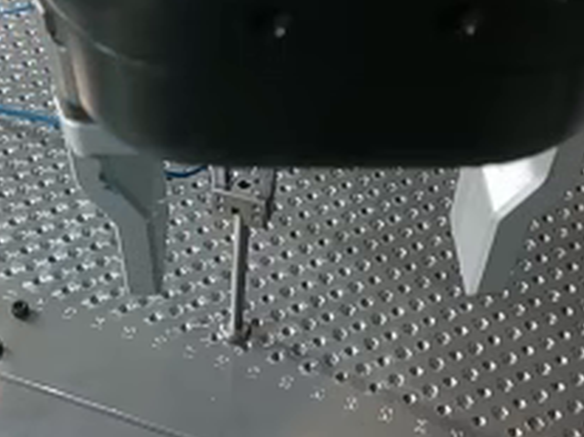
(1) How far away from the viewer does the spot at pixel (317, 393) sit? Give it in cm. A rough figure will do. Write numbers in words.
Solution: fifty centimetres
(2) i need the depth for the spot at pixel (4, 418)
Give it in cm. A rough figure will do. Write numbers in words.
Solution: forty-seven centimetres
(3) Tell me the distance between the camera and the spot at pixel (537, 415). Give it in cm. A rough figure will do. Write numbers in words.
Solution: fifty centimetres
(4) What depth does the camera see the spot at pixel (108, 356) at? Give it in cm. A rough figure will do. Write numbers in words.
Solution: fifty centimetres
